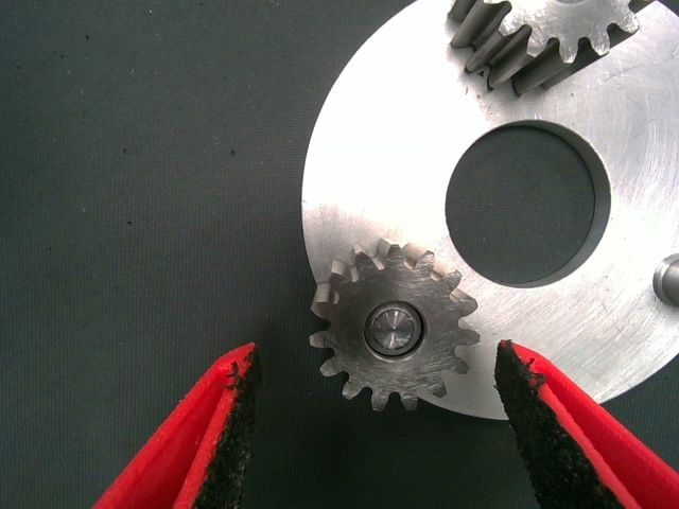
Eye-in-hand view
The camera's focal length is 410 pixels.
If you measured from the camera, would the spot at pixel (555, 373) or the silver disc at pixel (372, 192) be closer? Use a full sentence. Looking at the spot at pixel (555, 373) and the silver disc at pixel (372, 192), the camera sits closer to the spot at pixel (555, 373).
If you measured from the camera, would the spot at pixel (237, 329) or the planetary gears at pixel (392, 338) be closer? Use a full sentence. Looking at the spot at pixel (237, 329) and the planetary gears at pixel (392, 338), the camera sits closer to the planetary gears at pixel (392, 338).
How far is the planetary gears at pixel (392, 338) located from the silver disc at pixel (372, 192)? Use a full sentence. A string stretched from the planetary gears at pixel (392, 338) to the silver disc at pixel (372, 192) would measure 45 mm.
How far is the spot at pixel (420, 400) to the spot at pixel (555, 373)? Use a full sentence. A string stretched from the spot at pixel (420, 400) to the spot at pixel (555, 373) would measure 59 mm.
How long would a straight line from the spot at pixel (42, 363) to the spot at pixel (648, 171) be? Use a full sentence. The estimated distance from the spot at pixel (648, 171) to the spot at pixel (42, 363) is 199 mm.
I'd like the distance from the camera to the spot at pixel (42, 363). Use a full sentence. In this image, the depth of the spot at pixel (42, 363) is roughly 132 mm.
what depth is the spot at pixel (420, 400) at
Use a full sentence. The z-distance from the camera to the spot at pixel (420, 400) is 135 mm.
